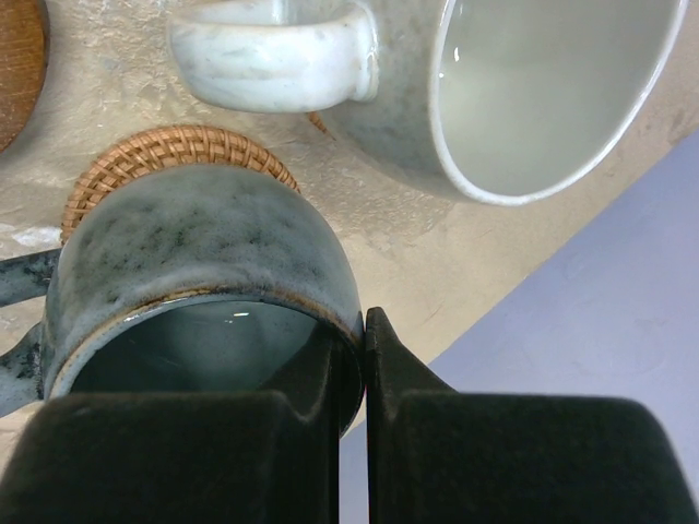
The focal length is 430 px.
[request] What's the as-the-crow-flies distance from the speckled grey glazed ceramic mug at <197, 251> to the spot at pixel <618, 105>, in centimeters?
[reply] The speckled grey glazed ceramic mug at <197, 251> and the spot at pixel <618, 105> sit about 12.1 centimeters from each other.
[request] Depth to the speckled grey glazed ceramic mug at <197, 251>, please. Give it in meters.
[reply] The camera is separated from the speckled grey glazed ceramic mug at <197, 251> by 0.095 meters.
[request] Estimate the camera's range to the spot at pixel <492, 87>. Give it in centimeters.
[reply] The depth of the spot at pixel <492, 87> is 16.1 centimeters.
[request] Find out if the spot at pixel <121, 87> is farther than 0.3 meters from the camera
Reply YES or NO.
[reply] NO
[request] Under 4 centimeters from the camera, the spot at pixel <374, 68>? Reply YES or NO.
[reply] NO
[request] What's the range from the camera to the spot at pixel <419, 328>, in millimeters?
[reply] Looking through the camera, the spot at pixel <419, 328> is about 293 millimeters away.
